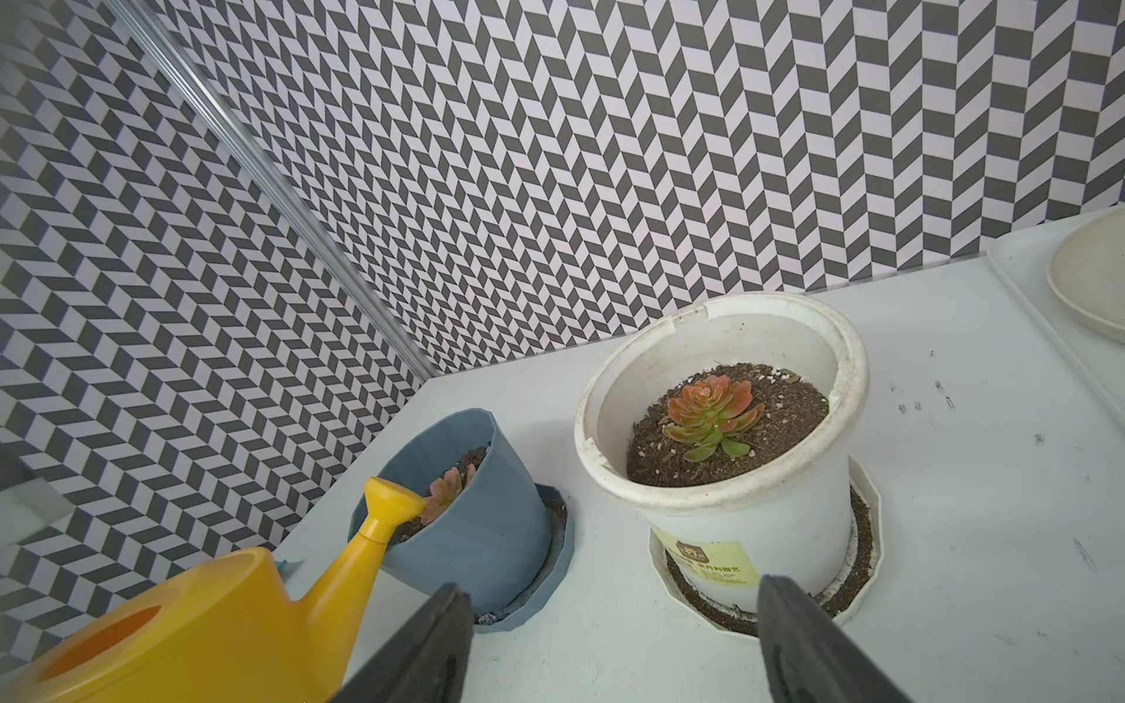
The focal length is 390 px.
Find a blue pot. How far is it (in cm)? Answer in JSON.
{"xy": [474, 535], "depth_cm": 28.9}
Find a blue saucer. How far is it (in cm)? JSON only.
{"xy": [563, 566], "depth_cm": 34.6}
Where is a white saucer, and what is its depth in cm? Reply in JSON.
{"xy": [658, 568], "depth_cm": 29.8}
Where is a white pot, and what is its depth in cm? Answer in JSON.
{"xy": [762, 518], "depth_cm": 18.6}
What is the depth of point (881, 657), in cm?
22.2
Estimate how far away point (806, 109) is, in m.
0.39
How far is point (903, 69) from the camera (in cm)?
35.1
